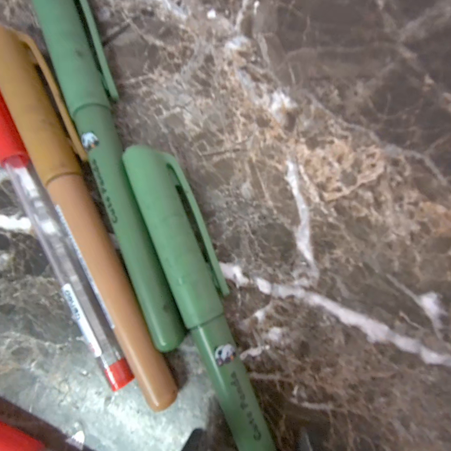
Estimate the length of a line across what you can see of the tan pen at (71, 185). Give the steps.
True span ≈ 13.6 cm
Opposite edges: (0, 25), (169, 405)
Span in pixels = sqrt((169 - 0)^2 + (405 - 25)^2) = 416 px
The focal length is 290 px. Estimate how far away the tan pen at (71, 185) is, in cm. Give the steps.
Distance = focal length * true span / span in pixels = 290 * 13.6 / 416 = 9.5 cm
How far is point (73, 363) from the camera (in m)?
0.108
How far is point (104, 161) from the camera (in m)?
0.097
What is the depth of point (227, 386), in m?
0.092
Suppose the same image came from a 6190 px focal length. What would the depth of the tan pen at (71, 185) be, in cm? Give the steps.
Distance = focal length * true span / span in pixels = 6190 * 13.6 / 416 = 202.4 cm
